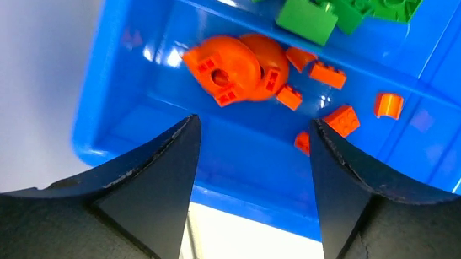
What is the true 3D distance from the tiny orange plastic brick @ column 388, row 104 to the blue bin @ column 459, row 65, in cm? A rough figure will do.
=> 5
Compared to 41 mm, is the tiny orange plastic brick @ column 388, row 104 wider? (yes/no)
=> no
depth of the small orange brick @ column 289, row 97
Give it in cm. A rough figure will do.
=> 23
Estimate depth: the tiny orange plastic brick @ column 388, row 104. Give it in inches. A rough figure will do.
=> 9
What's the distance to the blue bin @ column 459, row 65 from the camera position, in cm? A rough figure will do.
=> 20
